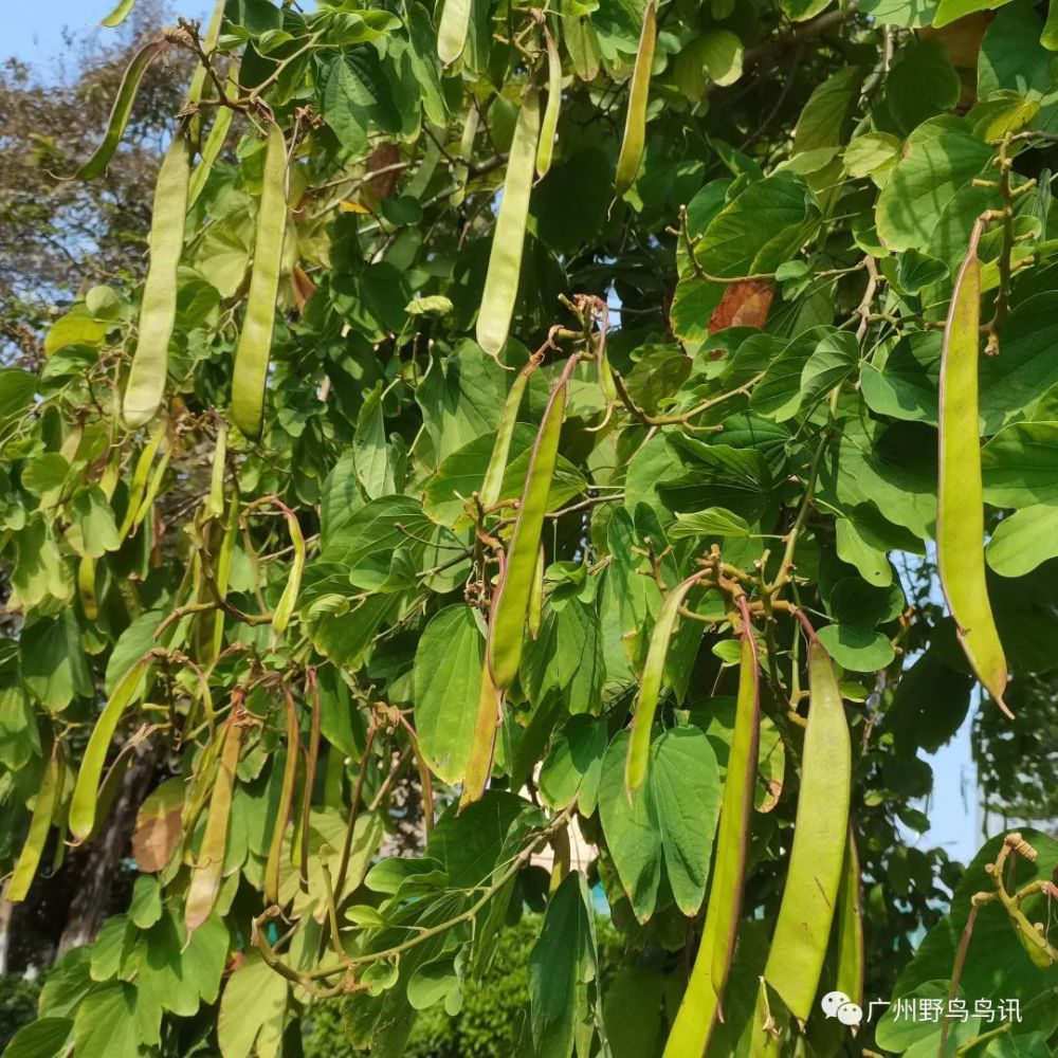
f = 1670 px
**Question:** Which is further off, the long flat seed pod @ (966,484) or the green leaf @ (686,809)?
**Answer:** green leaf

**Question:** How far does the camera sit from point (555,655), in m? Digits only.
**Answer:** 0.936

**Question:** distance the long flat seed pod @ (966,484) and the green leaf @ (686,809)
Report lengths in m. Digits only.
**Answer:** 0.249

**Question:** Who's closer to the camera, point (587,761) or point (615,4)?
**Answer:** point (587,761)

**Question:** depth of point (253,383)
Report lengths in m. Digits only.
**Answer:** 0.930

